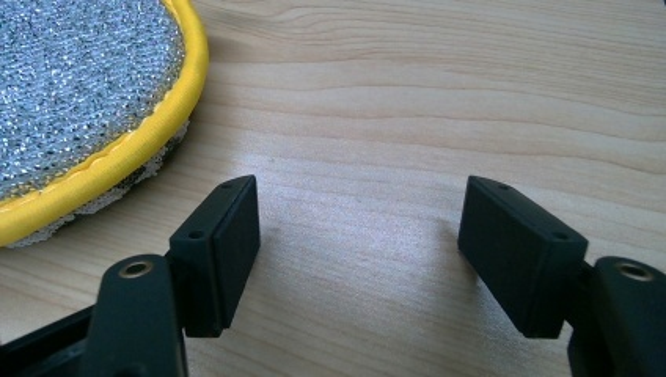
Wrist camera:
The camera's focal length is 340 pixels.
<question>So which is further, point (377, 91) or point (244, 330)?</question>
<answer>point (377, 91)</answer>
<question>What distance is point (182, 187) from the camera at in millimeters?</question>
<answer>119 mm</answer>
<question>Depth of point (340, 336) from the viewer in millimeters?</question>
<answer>96 mm</answer>
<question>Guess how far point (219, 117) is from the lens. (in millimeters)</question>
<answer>133 mm</answer>
